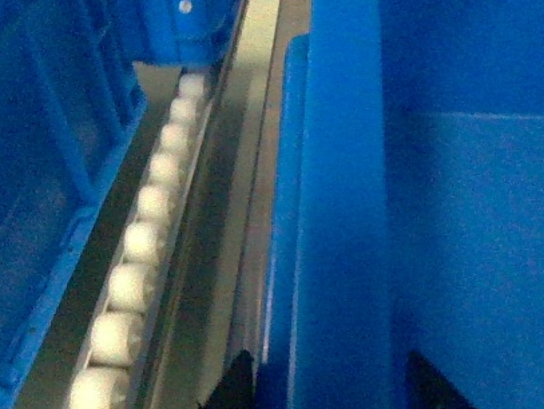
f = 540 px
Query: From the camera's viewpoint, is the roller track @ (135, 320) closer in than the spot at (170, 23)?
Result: Yes
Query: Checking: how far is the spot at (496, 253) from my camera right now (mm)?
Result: 248 millimetres
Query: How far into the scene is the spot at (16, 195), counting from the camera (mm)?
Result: 280 millimetres
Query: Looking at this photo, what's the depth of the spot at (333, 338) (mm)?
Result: 76 millimetres
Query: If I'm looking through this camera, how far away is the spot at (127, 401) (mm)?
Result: 287 millimetres
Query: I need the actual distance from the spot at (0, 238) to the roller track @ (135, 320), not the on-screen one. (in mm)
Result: 87 millimetres
